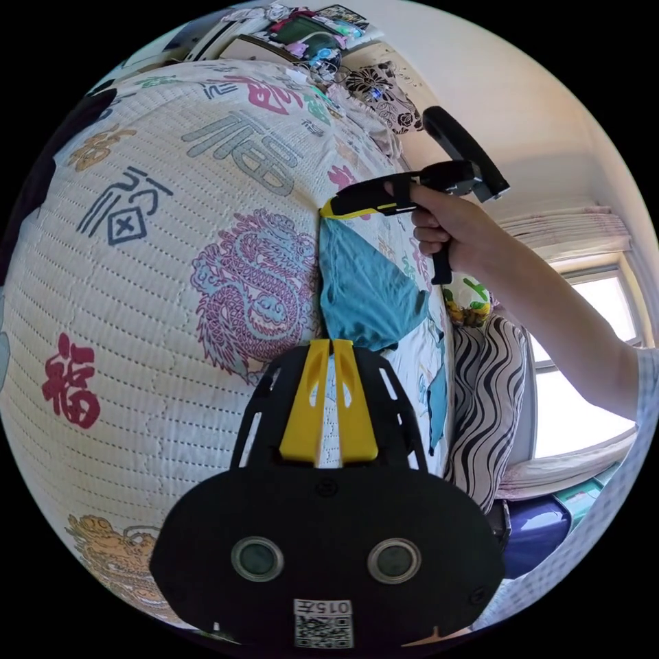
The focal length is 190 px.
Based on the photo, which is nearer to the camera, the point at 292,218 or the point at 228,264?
the point at 228,264

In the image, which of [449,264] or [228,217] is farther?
[449,264]

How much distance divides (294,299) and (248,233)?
0.073 meters

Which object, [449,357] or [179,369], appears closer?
[179,369]

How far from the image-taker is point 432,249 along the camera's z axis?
18.4 cm

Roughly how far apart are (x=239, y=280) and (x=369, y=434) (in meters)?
0.135

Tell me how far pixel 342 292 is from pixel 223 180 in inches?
6.93

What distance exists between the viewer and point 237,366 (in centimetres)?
12.6

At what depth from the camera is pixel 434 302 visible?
654 mm

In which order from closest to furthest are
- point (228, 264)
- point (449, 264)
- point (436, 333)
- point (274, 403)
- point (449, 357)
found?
point (274, 403)
point (228, 264)
point (449, 264)
point (436, 333)
point (449, 357)

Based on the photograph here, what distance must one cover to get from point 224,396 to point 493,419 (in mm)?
994

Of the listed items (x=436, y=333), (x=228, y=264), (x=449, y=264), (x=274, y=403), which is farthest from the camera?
(x=436, y=333)

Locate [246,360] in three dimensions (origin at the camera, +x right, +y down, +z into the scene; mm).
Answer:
(-62, 17, 131)

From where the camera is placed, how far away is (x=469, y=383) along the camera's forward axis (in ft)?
2.988

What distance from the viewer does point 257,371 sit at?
137 mm

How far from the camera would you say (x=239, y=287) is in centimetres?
13.3

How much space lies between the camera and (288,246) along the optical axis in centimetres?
17.7

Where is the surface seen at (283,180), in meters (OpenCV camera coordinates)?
(-0.060, -0.188, 0.184)

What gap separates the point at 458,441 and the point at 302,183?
1.053 meters

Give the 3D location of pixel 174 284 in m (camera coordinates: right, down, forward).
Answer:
(-0.102, -0.033, 0.097)

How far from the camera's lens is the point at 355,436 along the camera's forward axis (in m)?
0.066

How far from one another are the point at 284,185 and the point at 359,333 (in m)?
0.202

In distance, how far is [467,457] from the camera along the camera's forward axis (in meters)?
0.605
